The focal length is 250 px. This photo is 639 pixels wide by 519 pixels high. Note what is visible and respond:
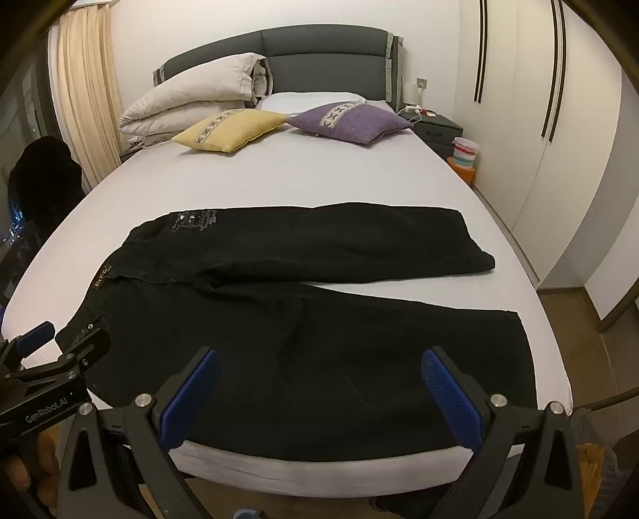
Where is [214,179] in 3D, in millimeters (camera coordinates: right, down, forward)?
(-339, -314, 714)

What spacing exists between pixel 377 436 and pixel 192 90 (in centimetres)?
181.8

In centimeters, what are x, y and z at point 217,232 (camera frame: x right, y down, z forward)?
(-19.0, -8.2, 43.2)

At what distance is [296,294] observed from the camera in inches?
13.67

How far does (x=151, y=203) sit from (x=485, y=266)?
3.121ft

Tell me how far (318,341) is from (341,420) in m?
0.106

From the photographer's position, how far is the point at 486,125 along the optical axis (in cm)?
135.2

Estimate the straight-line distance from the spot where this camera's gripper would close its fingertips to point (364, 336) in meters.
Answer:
0.195

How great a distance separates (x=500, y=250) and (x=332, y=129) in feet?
2.704

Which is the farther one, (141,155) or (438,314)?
(141,155)

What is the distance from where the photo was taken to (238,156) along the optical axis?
2.789 ft

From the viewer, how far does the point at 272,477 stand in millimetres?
200

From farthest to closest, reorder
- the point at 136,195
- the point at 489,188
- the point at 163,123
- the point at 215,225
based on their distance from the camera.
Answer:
1. the point at 489,188
2. the point at 163,123
3. the point at 136,195
4. the point at 215,225

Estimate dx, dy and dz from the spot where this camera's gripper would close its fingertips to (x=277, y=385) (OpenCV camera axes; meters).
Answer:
(-0.049, 0.094, 0.139)

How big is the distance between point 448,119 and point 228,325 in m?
2.470

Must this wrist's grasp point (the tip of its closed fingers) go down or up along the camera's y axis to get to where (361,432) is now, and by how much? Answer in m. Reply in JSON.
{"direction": "down", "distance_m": 0.137}

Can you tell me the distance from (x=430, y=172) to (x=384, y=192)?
0.266 m

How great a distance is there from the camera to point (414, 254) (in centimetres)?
40.6

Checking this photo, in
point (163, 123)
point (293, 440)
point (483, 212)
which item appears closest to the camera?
point (293, 440)

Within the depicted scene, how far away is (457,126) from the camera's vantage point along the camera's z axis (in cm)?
159.8

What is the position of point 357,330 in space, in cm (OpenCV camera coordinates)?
(5.3, 7.3, 31.6)

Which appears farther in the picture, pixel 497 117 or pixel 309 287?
pixel 497 117

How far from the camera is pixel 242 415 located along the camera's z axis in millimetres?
240

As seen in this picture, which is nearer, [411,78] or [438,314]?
[438,314]

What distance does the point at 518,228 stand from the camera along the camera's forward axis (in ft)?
4.089

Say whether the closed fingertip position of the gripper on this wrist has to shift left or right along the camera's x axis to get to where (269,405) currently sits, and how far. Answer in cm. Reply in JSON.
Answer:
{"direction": "left", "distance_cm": 5.7}

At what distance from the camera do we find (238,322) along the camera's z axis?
32.2cm
